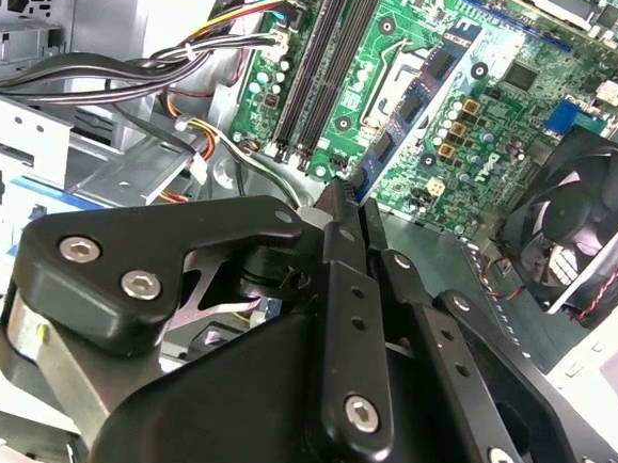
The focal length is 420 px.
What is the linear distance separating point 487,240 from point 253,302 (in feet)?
0.950

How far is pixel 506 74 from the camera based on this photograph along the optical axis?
304mm

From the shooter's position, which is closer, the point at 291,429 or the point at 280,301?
the point at 291,429

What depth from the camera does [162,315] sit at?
0.073 m

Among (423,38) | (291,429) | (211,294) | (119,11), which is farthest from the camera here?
(119,11)

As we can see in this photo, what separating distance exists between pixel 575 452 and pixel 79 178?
23.5cm

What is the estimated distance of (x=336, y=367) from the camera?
71 mm

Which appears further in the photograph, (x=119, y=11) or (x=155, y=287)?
(x=119, y=11)

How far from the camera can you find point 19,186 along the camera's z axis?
201mm

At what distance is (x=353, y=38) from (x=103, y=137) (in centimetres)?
21.7

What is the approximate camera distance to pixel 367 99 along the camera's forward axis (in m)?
0.319

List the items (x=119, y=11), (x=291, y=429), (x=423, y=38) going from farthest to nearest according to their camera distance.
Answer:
(x=119, y=11)
(x=423, y=38)
(x=291, y=429)

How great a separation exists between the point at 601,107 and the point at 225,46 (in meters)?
0.260

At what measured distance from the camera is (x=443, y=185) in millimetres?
347

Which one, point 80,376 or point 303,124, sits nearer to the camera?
point 80,376

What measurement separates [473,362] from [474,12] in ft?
0.909

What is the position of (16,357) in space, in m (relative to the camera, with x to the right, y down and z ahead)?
(-0.057, 0.025, 0.082)

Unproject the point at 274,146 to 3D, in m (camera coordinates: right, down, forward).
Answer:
(-0.026, -0.065, 0.325)

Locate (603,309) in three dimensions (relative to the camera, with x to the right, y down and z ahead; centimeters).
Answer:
(15.4, 4.1, 21.6)

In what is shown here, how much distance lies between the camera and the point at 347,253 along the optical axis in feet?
0.383

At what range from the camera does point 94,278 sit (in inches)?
2.83

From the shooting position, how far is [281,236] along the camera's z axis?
0.363 feet

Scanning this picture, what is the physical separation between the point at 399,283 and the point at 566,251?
0.575 ft
